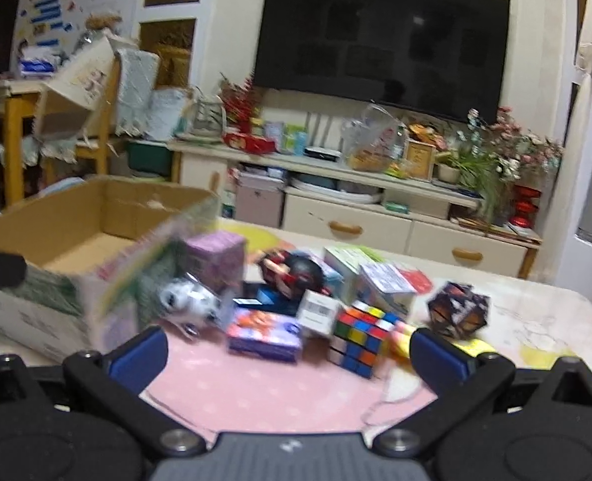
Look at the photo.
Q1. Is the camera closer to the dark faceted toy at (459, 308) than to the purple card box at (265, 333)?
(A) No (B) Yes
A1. A

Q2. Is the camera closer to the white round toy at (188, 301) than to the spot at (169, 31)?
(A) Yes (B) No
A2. A

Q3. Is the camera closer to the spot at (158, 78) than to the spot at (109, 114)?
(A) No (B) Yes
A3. A

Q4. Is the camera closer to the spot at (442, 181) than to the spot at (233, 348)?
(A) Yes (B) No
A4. B

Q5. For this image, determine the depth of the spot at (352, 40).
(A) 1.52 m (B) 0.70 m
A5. A

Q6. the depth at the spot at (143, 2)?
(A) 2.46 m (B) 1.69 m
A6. B

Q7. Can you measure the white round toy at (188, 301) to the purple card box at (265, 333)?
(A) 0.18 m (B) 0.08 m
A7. B

